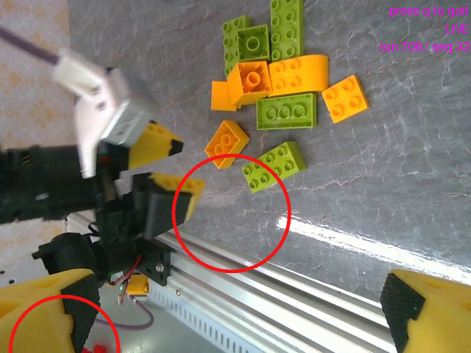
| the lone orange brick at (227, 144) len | 5.3 cm |
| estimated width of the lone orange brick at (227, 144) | 3.7 cm |
